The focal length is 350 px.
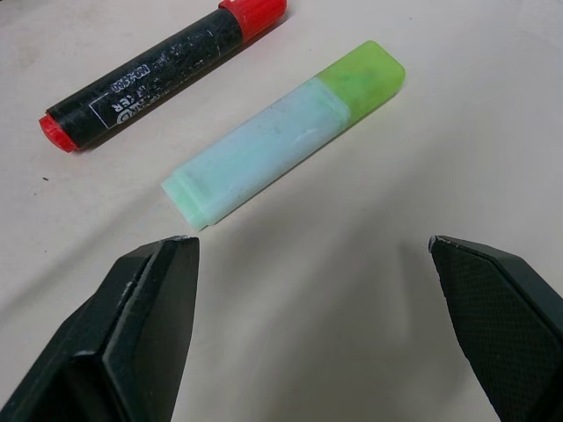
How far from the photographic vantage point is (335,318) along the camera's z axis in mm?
112

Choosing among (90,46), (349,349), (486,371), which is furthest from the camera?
(90,46)

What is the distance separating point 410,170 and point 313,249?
2.02 inches

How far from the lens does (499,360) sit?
2.81 inches

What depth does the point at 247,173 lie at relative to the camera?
0.123m

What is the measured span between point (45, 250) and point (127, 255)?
6.4 centimetres

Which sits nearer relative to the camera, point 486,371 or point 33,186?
point 486,371

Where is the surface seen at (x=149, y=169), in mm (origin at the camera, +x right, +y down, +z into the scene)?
(-49, -16, 132)

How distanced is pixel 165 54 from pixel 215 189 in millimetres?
59

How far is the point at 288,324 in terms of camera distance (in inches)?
4.35

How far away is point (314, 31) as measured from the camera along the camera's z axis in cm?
16.3

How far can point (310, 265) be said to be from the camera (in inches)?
4.70

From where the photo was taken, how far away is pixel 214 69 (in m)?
0.151

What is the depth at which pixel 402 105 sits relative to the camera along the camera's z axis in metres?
0.149

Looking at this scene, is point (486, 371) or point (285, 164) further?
point (285, 164)

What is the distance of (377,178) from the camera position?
0.134 m

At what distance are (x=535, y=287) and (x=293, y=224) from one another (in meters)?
0.074

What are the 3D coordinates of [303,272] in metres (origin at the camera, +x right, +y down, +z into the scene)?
(0.009, 0.021, 0.118)

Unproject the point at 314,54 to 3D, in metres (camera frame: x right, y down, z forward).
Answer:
(0.017, -0.071, 0.157)

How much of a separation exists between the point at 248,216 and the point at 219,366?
50 mm

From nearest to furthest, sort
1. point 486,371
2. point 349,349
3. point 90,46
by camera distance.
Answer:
point 486,371 < point 349,349 < point 90,46

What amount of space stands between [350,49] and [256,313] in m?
0.124
